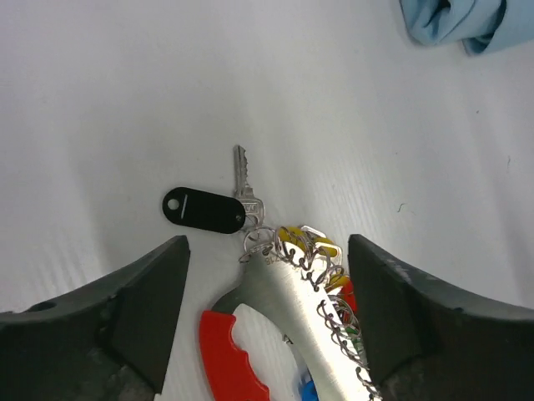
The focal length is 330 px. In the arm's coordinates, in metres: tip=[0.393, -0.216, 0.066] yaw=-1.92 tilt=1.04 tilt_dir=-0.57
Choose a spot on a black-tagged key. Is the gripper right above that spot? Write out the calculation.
Black-tagged key: pixel (189, 208)
Spot straight below the gripper: (237, 241)
Error right in the image ≈ -0.029 m
Error up in the image ≈ 0.018 m
Image right, in the arm's axes = (cos(yaw), sin(yaw)) = (cos(-1.92), sin(-1.92)) = (-0.342, -0.940)
Image up, in the arm's axes = (-sin(yaw), cos(yaw)) = (0.940, -0.342)
Move = error right × image right + error up × image up = -0.029 × (-0.342, -0.940) + 0.018 × (0.940, -0.342) = (0.027, 0.021) m
Goal = tip + move = (0.393, -0.216) + (0.027, 0.021) = (0.420, -0.195) m
Distance to move = √(0.027² + 0.021²) = 0.034 m
Lined up (within 0.02 m)? 0.034 ≥ 0.02, so no
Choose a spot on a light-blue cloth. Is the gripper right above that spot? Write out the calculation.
Light-blue cloth: pixel (490, 25)
Spot straight below the gripper: (237, 241)
Error right in the image ≈ 0.201 m
Error up in the image ≈ 0.172 m
Image right, in the arm's axes = (cos(yaw), sin(yaw)) = (cos(-1.92), sin(-1.92)) = (-0.342, -0.940)
Image up, in the arm's axes = (-sin(yaw), cos(yaw)) = (0.940, -0.342)
Move = error right × image right + error up × image up = 0.201 × (-0.342, -0.940) + 0.172 × (0.940, -0.342) = (0.093, -0.248) m
Goal = tip + move = (0.393, -0.216) + (0.093, -0.248) = (0.486, -0.464) m
Distance to move = √(0.093² + (-0.248)²) = 0.265 m
Lined up (within 0.02 m)? 0.265 ≥ 0.02, so no
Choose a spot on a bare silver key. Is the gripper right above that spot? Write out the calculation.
Bare silver key: pixel (254, 208)
Spot straight below the gripper: (237, 241)
Error right in the image ≈ 0.011 m
Error up in the image ≈ 0.020 m
Image right, in the arm's axes = (cos(yaw), sin(yaw)) = (cos(-1.92), sin(-1.92)) = (-0.342, -0.940)
Image up, in the arm's axes = (-sin(yaw), cos(yaw)) = (0.940, -0.342)
Move = error right × image right + error up × image up = 0.011 × (-0.342, -0.940) + 0.020 × (0.940, -0.342) = (0.015, -0.017) m
Goal = tip + move = (0.393, -0.216) + (0.015, -0.017) = (0.408, -0.233) m
Distance to move = √(0.015² + (-0.017)²) = 0.023 m
Lined up (within 0.02 m)? 0.023 ≥ 0.02, so no
